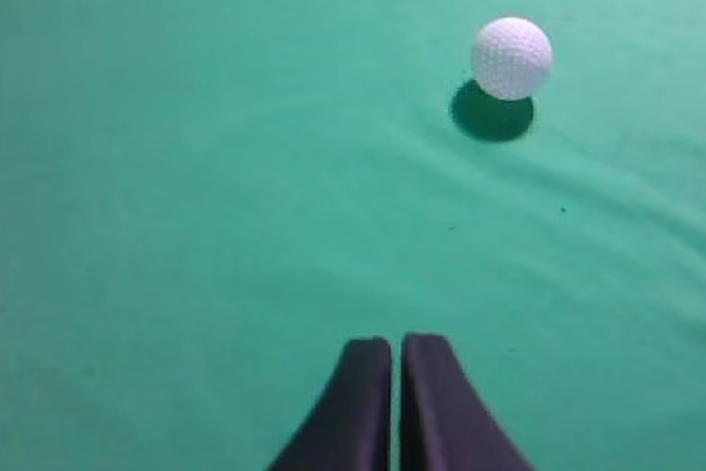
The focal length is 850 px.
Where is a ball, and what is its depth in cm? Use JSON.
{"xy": [513, 53], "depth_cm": 40.5}
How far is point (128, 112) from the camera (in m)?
0.406
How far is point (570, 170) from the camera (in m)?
0.405
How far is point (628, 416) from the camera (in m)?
0.323
